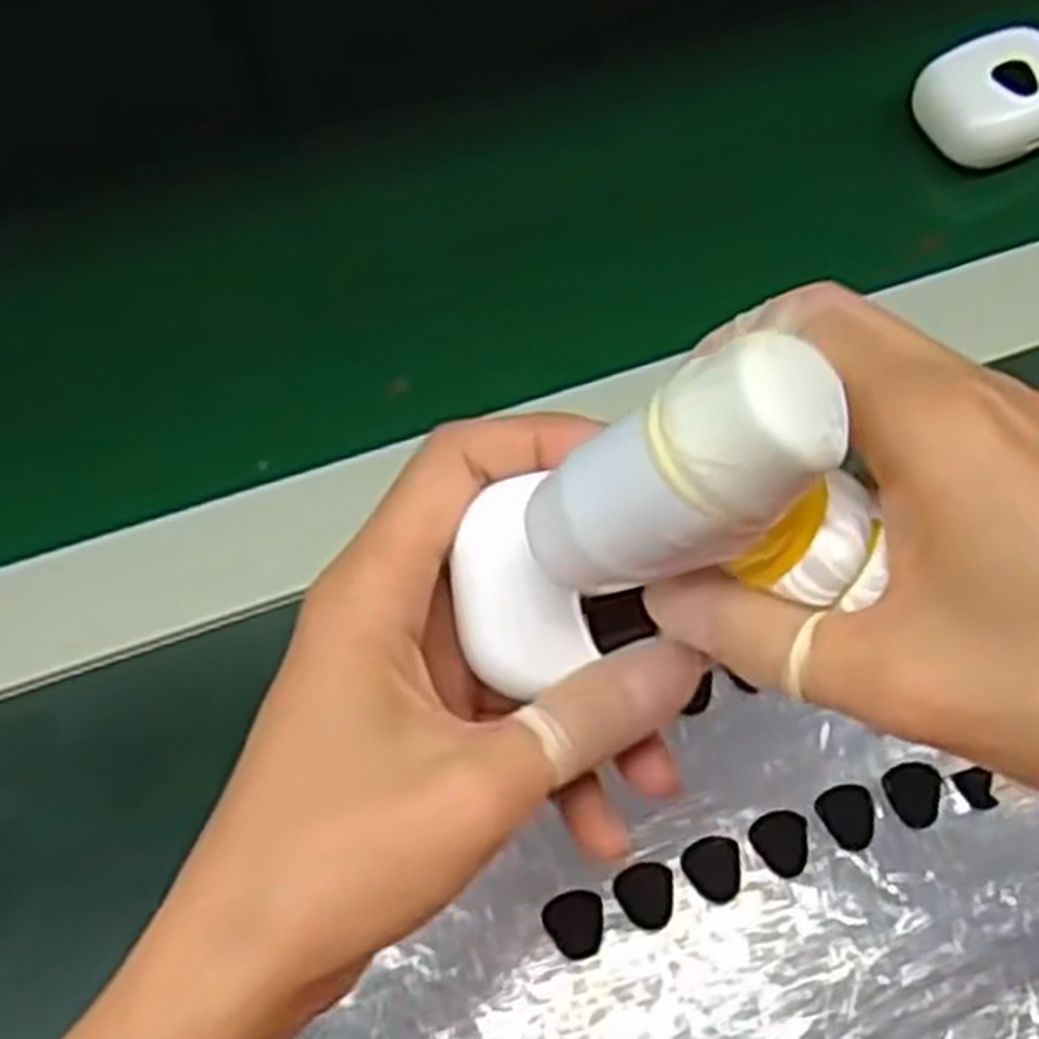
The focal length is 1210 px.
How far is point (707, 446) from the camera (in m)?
0.186
